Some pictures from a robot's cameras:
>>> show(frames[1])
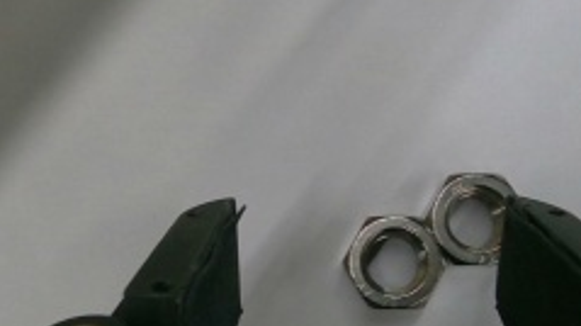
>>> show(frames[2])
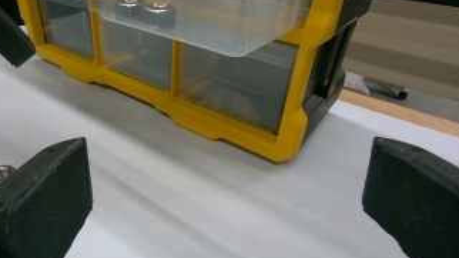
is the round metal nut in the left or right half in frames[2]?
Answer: left
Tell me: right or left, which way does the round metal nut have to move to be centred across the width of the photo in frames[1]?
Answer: left
